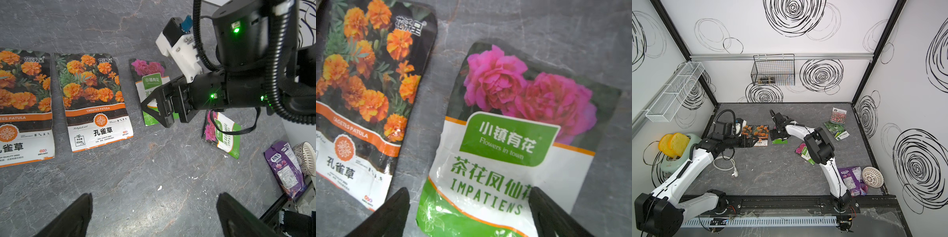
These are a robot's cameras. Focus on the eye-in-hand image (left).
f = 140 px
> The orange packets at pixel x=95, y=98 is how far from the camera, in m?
0.262 m
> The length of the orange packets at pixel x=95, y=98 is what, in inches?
6.8 in
